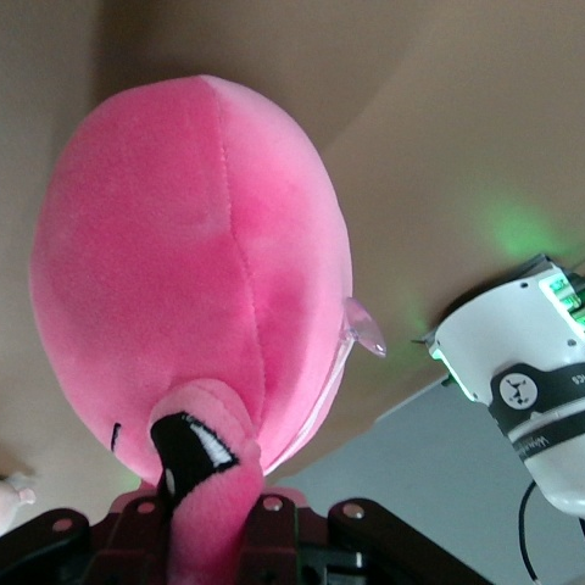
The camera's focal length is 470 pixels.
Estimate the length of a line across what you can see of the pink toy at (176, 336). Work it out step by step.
Actual size ≈ 12.3 cm
Edges: (58, 376), (350, 280)
Size in pixels = √((350 - 58)² + (376 - 280)²) = 307 px
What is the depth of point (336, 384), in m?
0.197
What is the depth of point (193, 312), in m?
0.156
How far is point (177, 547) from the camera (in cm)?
11.5
